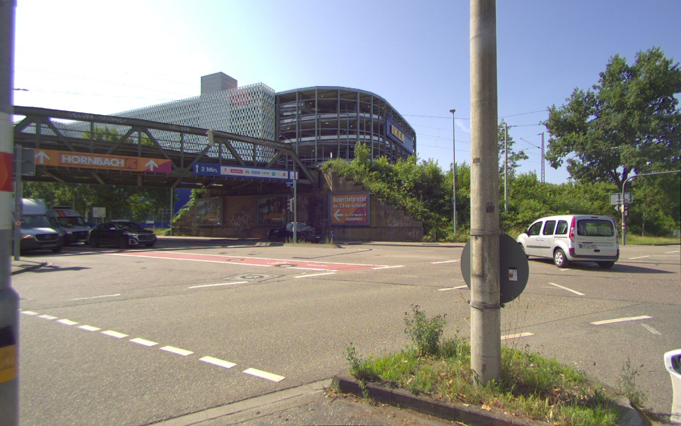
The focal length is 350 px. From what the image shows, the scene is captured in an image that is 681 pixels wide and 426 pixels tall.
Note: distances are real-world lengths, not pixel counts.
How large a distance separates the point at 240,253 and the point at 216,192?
883 inches

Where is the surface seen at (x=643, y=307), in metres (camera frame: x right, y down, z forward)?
(5.52, 1.61, 6.41)

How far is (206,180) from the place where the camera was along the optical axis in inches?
1264

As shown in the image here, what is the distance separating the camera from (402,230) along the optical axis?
28917mm

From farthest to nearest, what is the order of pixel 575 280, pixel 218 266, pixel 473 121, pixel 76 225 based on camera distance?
pixel 76 225
pixel 218 266
pixel 575 280
pixel 473 121

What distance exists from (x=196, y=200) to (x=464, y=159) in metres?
39.4

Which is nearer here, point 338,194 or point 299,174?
point 338,194

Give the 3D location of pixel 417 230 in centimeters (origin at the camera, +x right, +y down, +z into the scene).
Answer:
(610, 120, 2839)

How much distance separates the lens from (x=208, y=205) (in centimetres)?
3749

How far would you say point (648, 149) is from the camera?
37.1m

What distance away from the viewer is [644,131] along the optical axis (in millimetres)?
38394

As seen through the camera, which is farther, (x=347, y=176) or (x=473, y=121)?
(x=347, y=176)

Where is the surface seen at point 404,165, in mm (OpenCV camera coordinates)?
(5759, -4541, 32866)

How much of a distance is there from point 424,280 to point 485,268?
6.87m

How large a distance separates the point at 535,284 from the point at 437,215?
848 inches

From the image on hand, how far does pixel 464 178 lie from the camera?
2896 millimetres

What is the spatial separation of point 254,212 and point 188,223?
30.4ft

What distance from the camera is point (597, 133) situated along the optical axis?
152ft

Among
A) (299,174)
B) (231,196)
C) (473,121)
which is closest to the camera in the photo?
(473,121)

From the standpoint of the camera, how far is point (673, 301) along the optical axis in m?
6.74

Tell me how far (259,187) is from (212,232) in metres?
7.59

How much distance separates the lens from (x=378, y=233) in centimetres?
2979

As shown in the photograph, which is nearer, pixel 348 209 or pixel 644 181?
pixel 348 209
